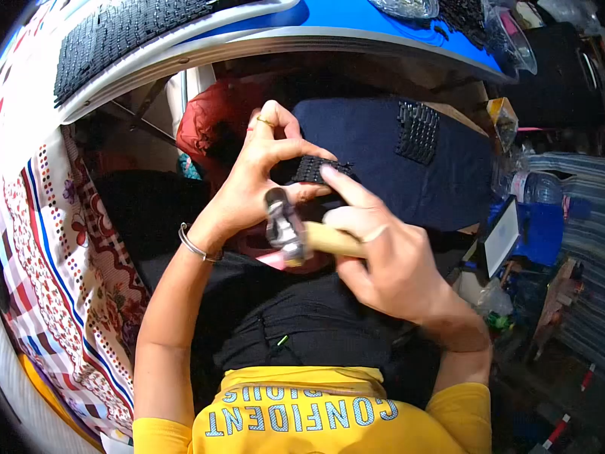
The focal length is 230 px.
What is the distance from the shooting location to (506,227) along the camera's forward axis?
0.678 m

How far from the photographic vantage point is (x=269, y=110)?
0.191m

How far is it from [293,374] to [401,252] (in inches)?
9.13

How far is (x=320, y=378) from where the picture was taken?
263 mm

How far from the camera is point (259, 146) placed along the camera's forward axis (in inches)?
7.55

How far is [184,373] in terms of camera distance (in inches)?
9.31

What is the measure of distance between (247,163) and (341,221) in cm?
9.4

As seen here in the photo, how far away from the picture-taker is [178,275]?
0.222 metres

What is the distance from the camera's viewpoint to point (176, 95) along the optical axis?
1.976ft

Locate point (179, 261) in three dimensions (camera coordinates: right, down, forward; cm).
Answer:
(-13.2, 3.6, 22.3)

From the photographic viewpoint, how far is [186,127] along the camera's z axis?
481 millimetres

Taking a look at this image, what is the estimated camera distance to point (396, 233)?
6.05 inches

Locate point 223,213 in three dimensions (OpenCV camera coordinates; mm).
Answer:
(-73, -12, 206)

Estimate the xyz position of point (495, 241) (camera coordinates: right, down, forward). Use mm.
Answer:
(725, 54, 660)
